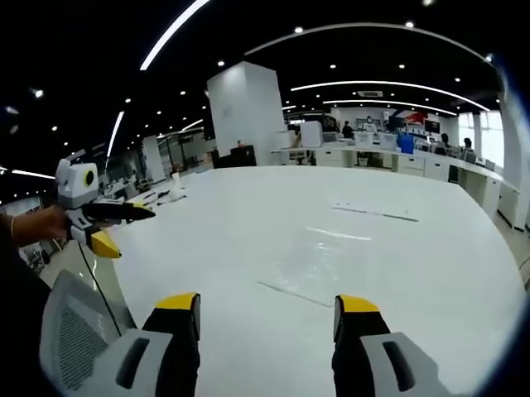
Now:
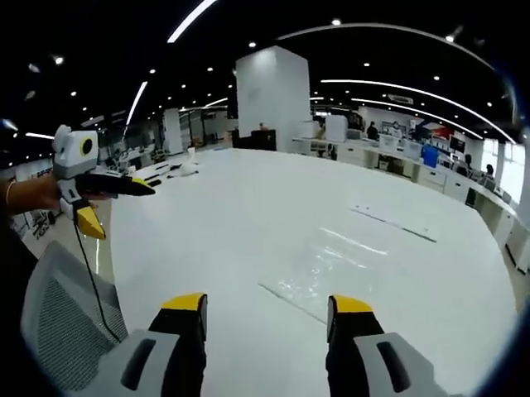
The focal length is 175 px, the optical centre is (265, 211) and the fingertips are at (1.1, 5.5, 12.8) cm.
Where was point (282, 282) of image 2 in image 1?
[280, 278]
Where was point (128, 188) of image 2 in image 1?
[131, 213]
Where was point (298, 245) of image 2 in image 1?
[288, 245]
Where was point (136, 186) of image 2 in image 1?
[138, 210]
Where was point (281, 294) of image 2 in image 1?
[280, 288]
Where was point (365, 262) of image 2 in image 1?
[353, 251]
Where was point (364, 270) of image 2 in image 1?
[352, 257]
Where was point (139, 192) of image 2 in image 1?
[141, 216]
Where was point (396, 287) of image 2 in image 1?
[385, 267]
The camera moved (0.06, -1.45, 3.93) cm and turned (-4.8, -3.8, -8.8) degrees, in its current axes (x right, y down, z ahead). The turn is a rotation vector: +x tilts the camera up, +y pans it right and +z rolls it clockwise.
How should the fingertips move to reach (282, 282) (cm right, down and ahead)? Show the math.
Same point in image 1: (280, 278)
Lens distortion: small
With the camera's turn undone = (280, 278) rotated by (4.8, 3.8, 8.8) degrees = (282, 264)
Parallax in y = 264 - 282 = -18 px
Pixels from centre = 264 - 211 = 53 px
Depth = (focal length × move down - pixels from centre × move ahead) / parallax = (175 × (-1.45) - 53 × 3.93) / (-18) = (-253.75 - 208.29) / (-18) = -462.04 / (-18) = 25.7 cm
Right of the camera ≈ 2.6 cm
Down from the camera ≈ 11.2 cm
From the fingertips = (right, down, depth) - fingertips = (2.6, 11.2, 25.7) - (1.1, 5.5, 12.8) = (1.5, 5.7, 12.9) cm
Between the fingers? no
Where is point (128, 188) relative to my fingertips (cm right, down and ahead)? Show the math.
Same point in image 1: (131, 213)
Lens distortion: significant, but it mostly cancels in the depth
With the camera's turn undone = (131, 213) rotated by (4.8, 3.8, 8.8) degrees = (150, 180)
Parallax in x = 150 - 128 = 22 px
Pixels from centre = 150 - 265 = -115 px
Depth = (focal length × move right - pixels from centre × move ahead) / parallax = (175 × 0.06 - (-115) × 3.93) / 22 = (10.5 - (-451.95)) / 22 = 462.45 / 22 = 21.0 cm
Right of the camera ≈ -21.4 cm
Down from the camera ≈ -3.5 cm
From the fingertips = (right, down, depth) - fingertips = (-21.4, -3.5, 21.0) - (1.1, 5.5, 12.8) = (-22.5, -9.0, 8.2) cm
Between the fingers? no
